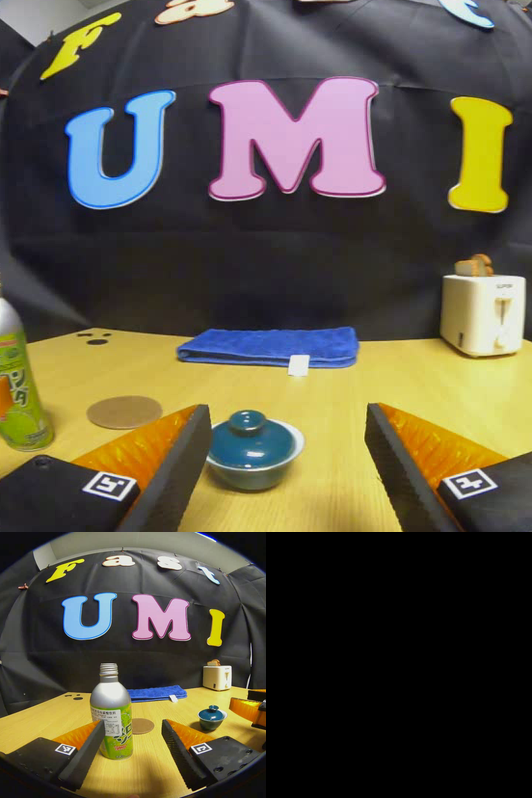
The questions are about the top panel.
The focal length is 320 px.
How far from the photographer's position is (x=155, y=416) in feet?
1.04

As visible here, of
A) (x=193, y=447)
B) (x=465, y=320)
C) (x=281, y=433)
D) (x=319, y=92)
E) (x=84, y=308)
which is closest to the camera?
(x=193, y=447)

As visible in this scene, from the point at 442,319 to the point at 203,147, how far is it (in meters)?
0.74

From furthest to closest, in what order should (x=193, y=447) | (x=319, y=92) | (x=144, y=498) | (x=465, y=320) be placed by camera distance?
1. (x=319, y=92)
2. (x=465, y=320)
3. (x=193, y=447)
4. (x=144, y=498)

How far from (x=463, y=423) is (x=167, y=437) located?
1.072 ft

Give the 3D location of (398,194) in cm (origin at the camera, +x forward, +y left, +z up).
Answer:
(61.8, -28.8, 18.3)

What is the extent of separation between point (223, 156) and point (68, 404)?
63.5cm

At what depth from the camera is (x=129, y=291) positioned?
0.78 m

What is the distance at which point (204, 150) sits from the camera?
67.9cm

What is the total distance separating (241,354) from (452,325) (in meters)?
0.45

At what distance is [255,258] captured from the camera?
2.340 ft

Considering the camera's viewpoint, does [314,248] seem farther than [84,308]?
No

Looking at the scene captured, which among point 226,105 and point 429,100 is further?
point 226,105

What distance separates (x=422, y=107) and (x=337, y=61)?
0.777 feet

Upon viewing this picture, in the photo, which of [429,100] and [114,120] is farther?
[114,120]

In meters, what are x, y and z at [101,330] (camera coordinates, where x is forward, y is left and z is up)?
(0.828, 0.504, -0.213)

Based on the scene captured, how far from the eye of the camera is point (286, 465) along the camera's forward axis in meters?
0.18

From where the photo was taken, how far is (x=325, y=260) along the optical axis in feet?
2.25

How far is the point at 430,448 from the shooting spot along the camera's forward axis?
84mm

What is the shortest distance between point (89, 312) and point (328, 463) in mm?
832

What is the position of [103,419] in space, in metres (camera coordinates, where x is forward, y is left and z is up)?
(0.297, 0.204, -0.207)

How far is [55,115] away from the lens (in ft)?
2.25

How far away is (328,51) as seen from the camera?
0.57 m
